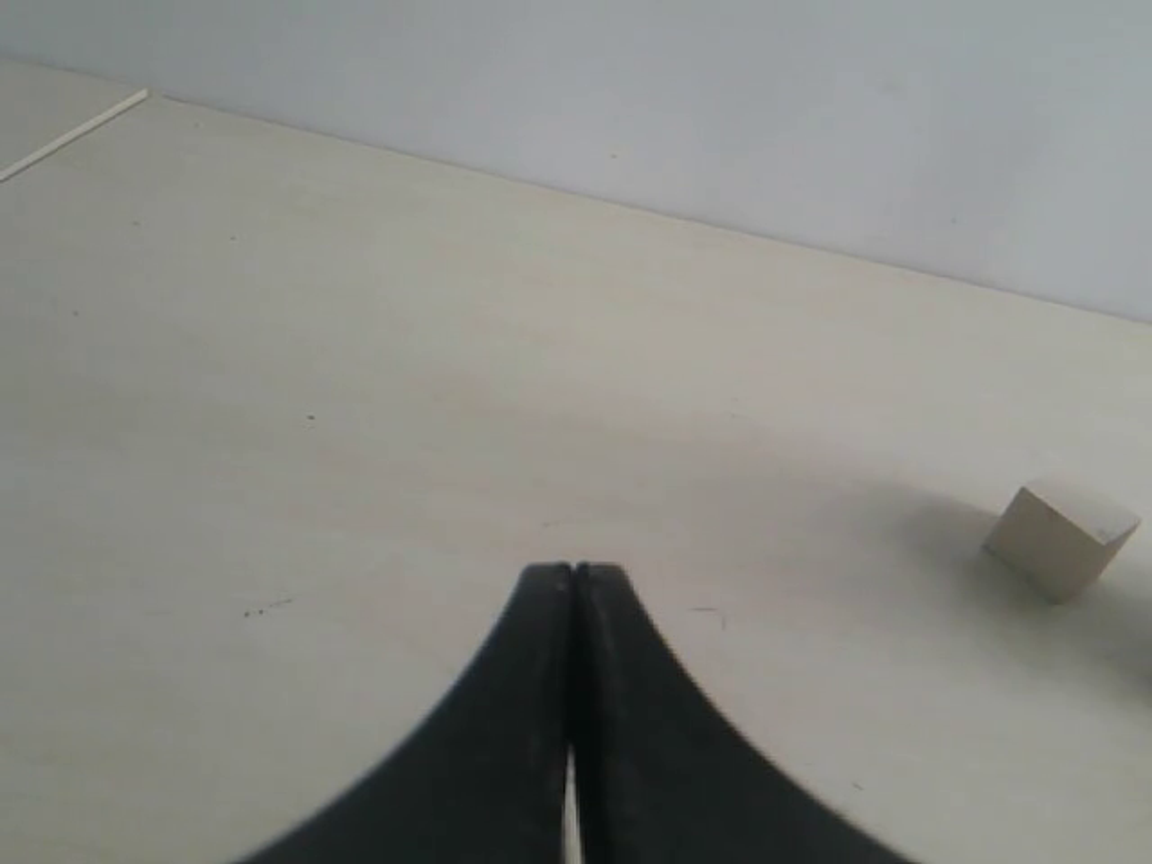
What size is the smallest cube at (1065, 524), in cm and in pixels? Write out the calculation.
Actual span ~ 4.7 cm
Opposite edges: (1026, 577), (1089, 494)
Span in the image = sqrt((1089 - 1026)**2 + (577 - 494)**2) = 104 px
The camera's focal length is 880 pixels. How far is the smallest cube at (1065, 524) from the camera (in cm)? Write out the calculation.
Distance = focal length * actual span / span in the image = 880 * 4.7 / 104 = 39.8 cm
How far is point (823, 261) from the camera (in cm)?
65.4
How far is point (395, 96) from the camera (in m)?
0.656
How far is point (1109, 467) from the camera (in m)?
0.498
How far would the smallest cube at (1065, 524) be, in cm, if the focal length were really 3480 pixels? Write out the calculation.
Distance = focal length * actual span / span in the image = 3480 * 4.7 / 104 = 157.3 cm
